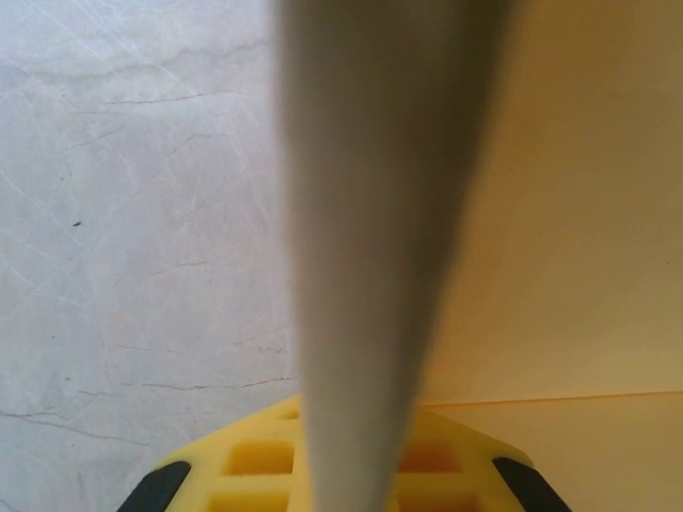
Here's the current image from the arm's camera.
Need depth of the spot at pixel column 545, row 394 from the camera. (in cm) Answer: 11 centimetres
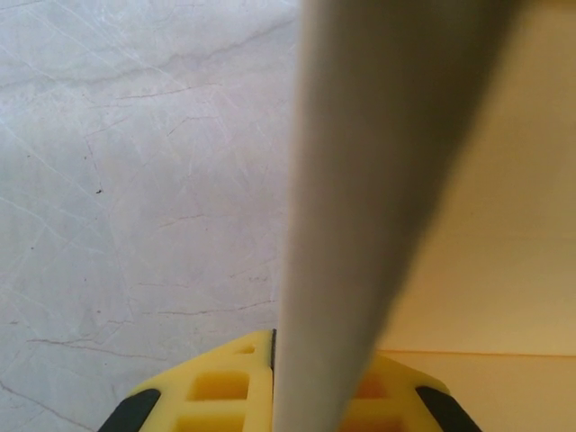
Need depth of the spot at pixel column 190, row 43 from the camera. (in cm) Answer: 15 centimetres
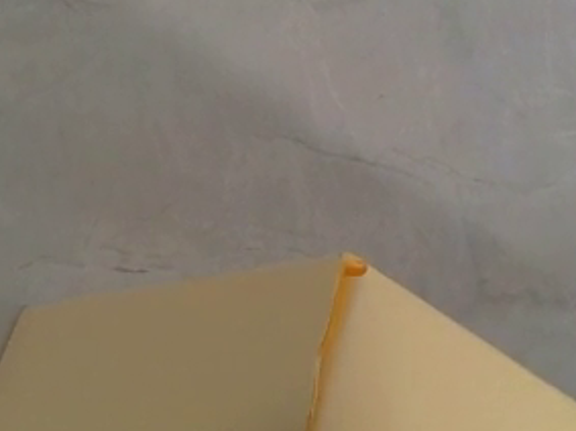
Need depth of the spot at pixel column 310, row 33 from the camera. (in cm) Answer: 24 centimetres
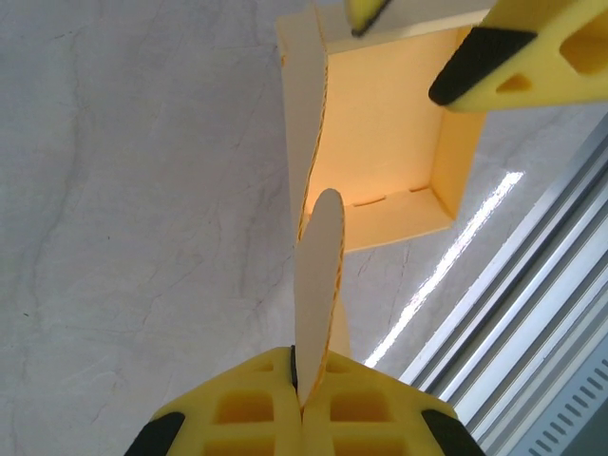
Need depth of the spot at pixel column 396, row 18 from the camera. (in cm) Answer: 16 centimetres
